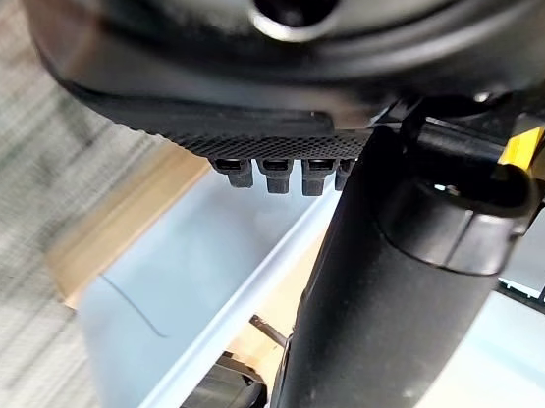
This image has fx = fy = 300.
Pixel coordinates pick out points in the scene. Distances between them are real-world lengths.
The Euclidean distance from point (435, 312) to point (196, 153) measures 0.09 m.
The segment joining point (75, 28) and point (408, 352) has a length of 0.09 m.
Measured from the camera, point (75, 28) is 0.05 m away.
The distance from the camera to point (435, 312) comes out to 0.06 m.
